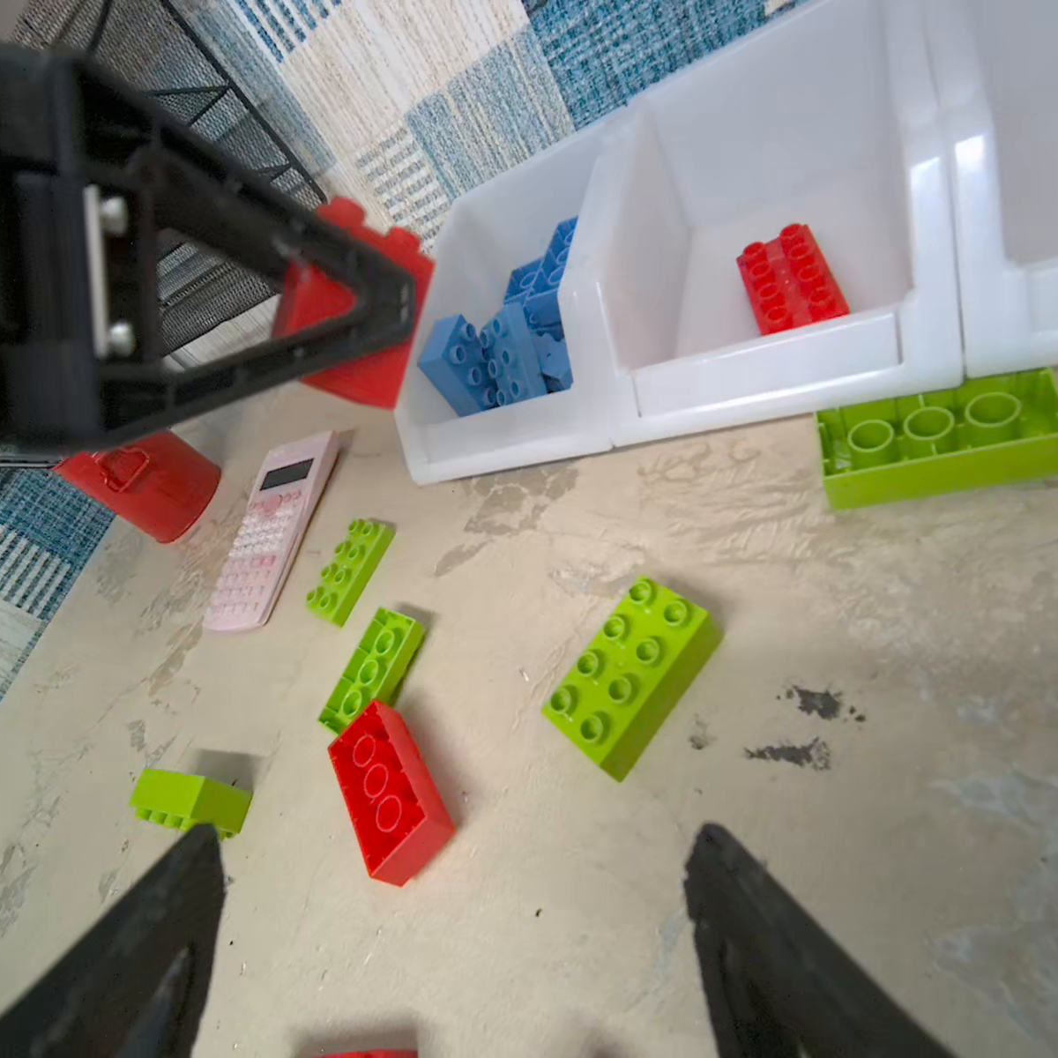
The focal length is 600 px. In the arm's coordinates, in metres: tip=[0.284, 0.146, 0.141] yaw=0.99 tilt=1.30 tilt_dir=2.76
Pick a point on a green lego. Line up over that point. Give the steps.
Green lego: at (980, 435)
Spot straight below the gripper: (705, 982)
Offset right in the picture ≈ 0.130 m
Offset up in the picture ≈ 0.117 m
Picture right, in the arm's axes = (cos(yaw), sin(yaw)) = (cos(0.99), sin(0.99)) = (0.549, 0.836)
Picture up, in the arm's axes = (-sin(yaw), cos(yaw)) = (-0.836, 0.549)
Move = offset right × picture right + offset up × picture up = 0.130 × (0.549, 0.836) + 0.117 × (-0.836, 0.549) = (-0.026, 0.173) m
New position = tip + move = (0.284, 0.146) + (-0.026, 0.173) = (0.258, 0.319) m
Length of the move = √((-0.026)² + 0.173²) = 0.175 m
Lined up before the move (within 0.02 m)? 0.175 ≥ 0.02, so no
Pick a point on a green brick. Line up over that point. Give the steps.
Green brick: at (346, 575)
Spot straight below the gripper: (705, 982)
Offset right in the picture ≈ -0.151 m
Offset up in the picture ≈ 0.197 m
Picture right, in the arm's axes = (cos(yaw), sin(yaw)) = (cos(0.99), sin(0.99)) = (0.549, 0.836)
Picture up, in the arm's axes = (-sin(yaw), cos(yaw)) = (-0.836, 0.549)
Move = offset right × picture right + offset up × picture up = -0.151 × (0.549, 0.836) + 0.197 × (-0.836, 0.549) = (-0.248, -0.018) m
New position = tip + move = (0.284, 0.146) + (-0.248, -0.018) = (0.036, 0.128) m
Length of the move = √((-0.248)² + (-0.018)²) = 0.249 m
Lined up before the move (within 0.02 m)? 0.249 ≥ 0.02, so no
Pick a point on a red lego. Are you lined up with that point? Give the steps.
Red lego: at (793, 288)
Spot straight below the gripper: (705, 982)
Offset right in the picture ≈ 0.113 m
Offset up in the picture ≈ 0.219 m
Picture right, in the arm's axes = (cos(yaw), sin(yaw)) = (cos(0.99), sin(0.99)) = (0.549, 0.836)
Picture up, in the arm's axes = (-sin(yaw), cos(yaw)) = (-0.836, 0.549)
Move = offset right × picture right + offset up × picture up = 0.113 × (0.549, 0.836) + 0.219 × (-0.836, 0.549) = (-0.121, 0.215) m
New position = tip + move = (0.284, 0.146) + (-0.121, 0.215) = (0.163, 0.361) m
Length of the move = √((-0.121)² + 0.215²) = 0.247 m
Lined up (within 0.02 m)? 0.247 ≥ 0.02, so no
